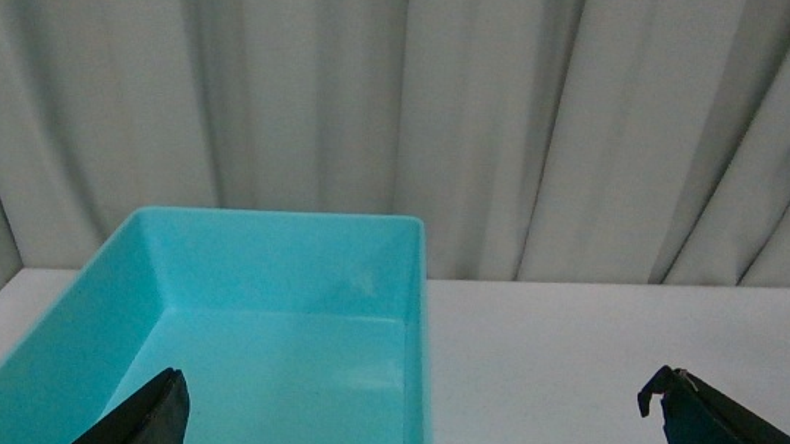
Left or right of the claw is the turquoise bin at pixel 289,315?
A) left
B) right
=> A
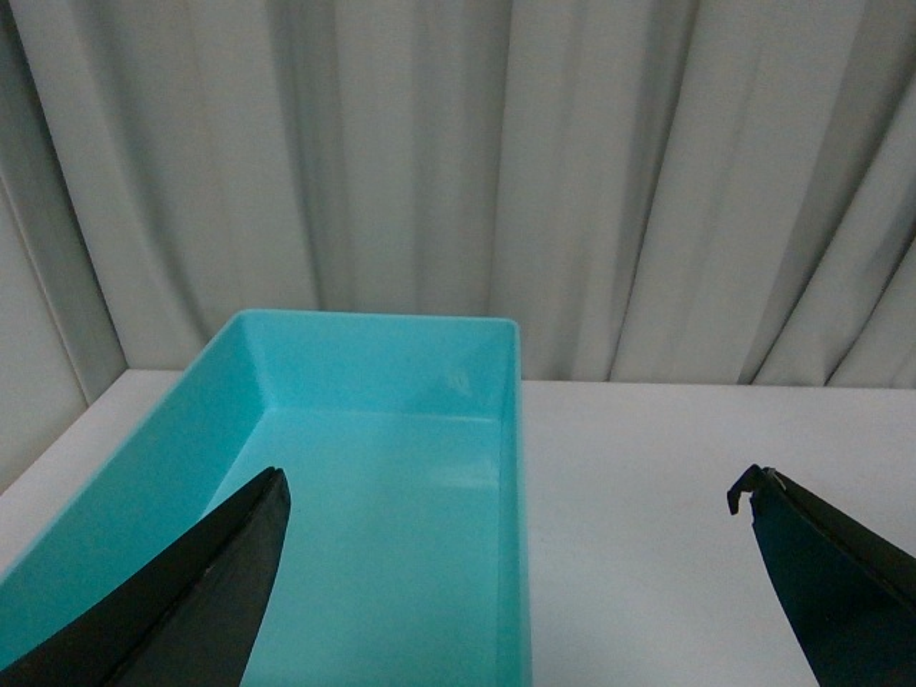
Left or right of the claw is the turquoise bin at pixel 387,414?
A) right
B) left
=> B
